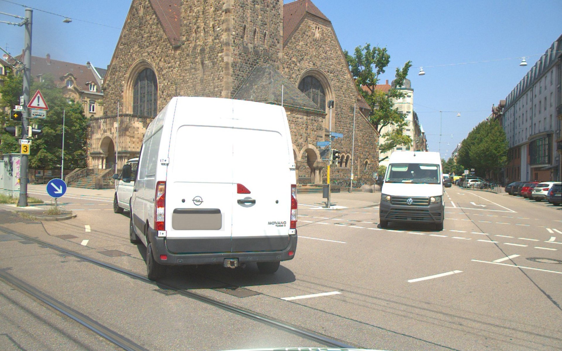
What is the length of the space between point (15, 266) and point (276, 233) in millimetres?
4381

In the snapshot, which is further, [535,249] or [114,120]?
[114,120]

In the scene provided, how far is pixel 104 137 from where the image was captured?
48078mm

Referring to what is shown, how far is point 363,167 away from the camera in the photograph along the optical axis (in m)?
62.1

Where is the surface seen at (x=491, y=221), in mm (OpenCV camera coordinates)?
(8013, 1811, 18449)

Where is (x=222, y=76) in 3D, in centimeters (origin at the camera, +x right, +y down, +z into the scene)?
(-549, -804, 4133)

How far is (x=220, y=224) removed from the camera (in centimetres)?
630

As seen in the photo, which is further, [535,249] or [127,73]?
[127,73]

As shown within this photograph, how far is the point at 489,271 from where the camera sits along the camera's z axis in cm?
799

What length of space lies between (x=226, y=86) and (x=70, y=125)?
2542 centimetres

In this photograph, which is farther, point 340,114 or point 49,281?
point 340,114

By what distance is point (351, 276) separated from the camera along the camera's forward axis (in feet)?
24.1

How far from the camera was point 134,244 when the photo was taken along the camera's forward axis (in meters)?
10.0

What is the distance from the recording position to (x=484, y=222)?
17.7 metres

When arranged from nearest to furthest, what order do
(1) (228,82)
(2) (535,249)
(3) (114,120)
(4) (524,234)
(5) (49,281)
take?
(5) (49,281)
(2) (535,249)
(4) (524,234)
(1) (228,82)
(3) (114,120)

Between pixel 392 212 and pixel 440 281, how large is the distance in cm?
793

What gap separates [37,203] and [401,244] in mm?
17173

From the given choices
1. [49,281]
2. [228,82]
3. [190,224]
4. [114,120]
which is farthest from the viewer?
[114,120]

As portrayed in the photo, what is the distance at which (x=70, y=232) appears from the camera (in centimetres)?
1189

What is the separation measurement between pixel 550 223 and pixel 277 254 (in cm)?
1542

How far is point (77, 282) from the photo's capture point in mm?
6610

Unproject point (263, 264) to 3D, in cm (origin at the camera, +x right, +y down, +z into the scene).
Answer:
(-31, 122, 658)

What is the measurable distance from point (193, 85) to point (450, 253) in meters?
37.3
